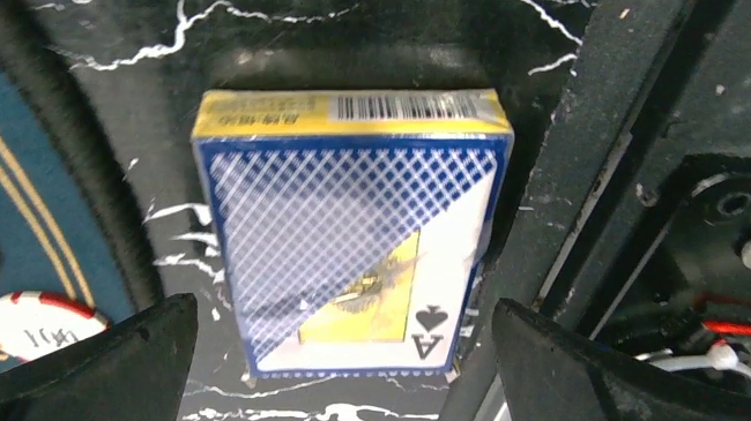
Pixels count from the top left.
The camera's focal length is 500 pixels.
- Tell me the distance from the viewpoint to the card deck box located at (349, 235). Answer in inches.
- about 4.6 in
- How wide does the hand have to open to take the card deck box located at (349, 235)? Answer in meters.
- about 0.065 m
